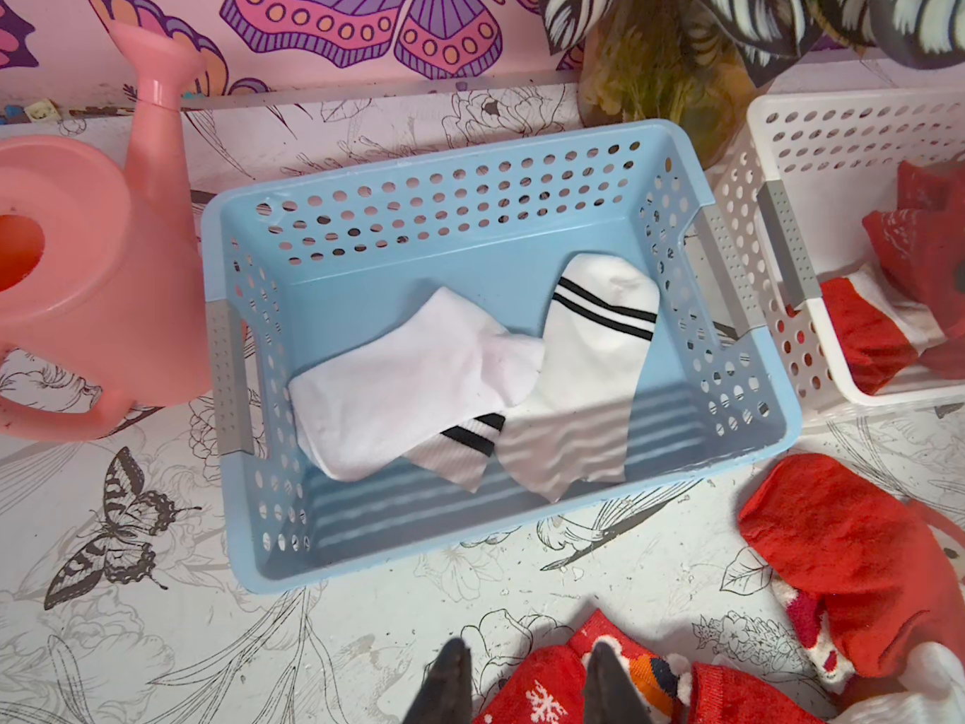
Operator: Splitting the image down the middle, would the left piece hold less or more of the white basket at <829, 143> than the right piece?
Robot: less
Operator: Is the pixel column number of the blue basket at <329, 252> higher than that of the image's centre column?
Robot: no
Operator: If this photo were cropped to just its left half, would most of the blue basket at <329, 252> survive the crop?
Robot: yes
